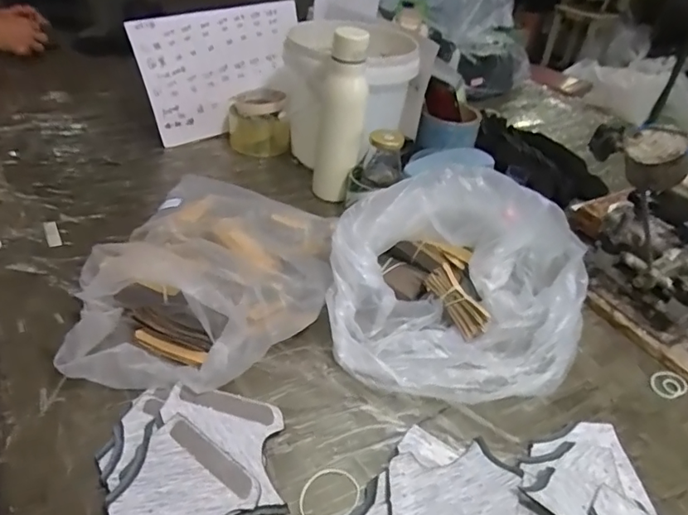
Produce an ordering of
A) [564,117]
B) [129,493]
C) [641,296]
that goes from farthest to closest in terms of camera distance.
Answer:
[564,117] > [641,296] > [129,493]

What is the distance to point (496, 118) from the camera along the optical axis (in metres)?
0.96

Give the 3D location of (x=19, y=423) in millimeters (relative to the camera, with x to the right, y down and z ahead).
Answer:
(-276, 141, 442)

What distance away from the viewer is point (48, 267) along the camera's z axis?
598mm

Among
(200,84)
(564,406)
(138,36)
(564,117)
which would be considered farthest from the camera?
(564,117)

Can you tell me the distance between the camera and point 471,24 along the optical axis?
111.8 centimetres

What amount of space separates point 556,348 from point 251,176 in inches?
20.53

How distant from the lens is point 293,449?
17.98 inches

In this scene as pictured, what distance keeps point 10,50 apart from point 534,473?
3.934 ft

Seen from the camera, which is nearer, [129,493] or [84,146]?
[129,493]

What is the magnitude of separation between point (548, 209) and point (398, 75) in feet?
1.07

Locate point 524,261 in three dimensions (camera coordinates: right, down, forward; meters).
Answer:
(0.206, 0.004, 0.595)

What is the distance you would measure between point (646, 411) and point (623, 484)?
0.11 meters

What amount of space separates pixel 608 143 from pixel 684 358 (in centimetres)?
26.3

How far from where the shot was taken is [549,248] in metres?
0.58

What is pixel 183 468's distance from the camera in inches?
16.34

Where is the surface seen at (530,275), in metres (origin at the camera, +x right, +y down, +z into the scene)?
(0.216, 0.021, 0.604)

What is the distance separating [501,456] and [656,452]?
155 millimetres

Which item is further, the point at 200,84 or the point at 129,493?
the point at 200,84

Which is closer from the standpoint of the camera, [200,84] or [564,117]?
[200,84]

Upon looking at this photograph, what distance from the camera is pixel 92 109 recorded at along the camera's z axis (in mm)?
956

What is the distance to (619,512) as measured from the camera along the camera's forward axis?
41.7 cm

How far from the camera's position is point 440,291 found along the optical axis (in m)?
0.61
